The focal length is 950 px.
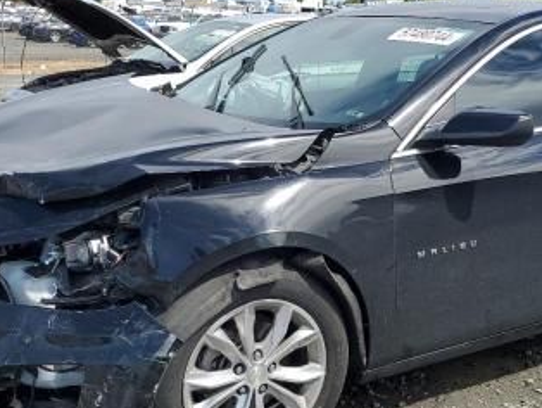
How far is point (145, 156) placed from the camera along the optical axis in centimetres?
332

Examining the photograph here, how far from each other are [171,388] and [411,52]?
70.1 inches

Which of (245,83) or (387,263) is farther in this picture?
(245,83)

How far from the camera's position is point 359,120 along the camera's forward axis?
12.0 feet

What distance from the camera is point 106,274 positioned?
10.3 ft

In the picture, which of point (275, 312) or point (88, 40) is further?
point (88, 40)

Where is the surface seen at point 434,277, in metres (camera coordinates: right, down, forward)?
(0.63, 0.28, 3.60)

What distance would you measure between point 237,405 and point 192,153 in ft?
2.92

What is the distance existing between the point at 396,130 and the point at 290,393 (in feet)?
3.46

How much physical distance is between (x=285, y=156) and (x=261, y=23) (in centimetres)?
635

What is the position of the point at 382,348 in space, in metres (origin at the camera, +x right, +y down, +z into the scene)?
(0.42, 0.55, 3.56)

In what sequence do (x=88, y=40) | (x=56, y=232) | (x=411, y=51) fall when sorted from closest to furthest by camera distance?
1. (x=56, y=232)
2. (x=411, y=51)
3. (x=88, y=40)

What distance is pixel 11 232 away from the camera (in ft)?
10.6

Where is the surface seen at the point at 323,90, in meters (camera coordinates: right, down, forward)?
(0.22, -0.47, 3.96)

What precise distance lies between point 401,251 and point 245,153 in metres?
0.68

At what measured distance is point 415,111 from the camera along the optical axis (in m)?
3.63

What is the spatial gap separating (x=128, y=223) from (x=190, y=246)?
270mm

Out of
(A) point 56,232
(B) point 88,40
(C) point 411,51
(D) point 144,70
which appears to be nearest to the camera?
(A) point 56,232

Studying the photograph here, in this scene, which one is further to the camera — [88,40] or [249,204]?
[88,40]

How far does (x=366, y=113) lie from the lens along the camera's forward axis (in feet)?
12.1

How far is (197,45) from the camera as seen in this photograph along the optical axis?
9.58m

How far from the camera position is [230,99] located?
4248 mm

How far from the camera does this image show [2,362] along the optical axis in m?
3.06
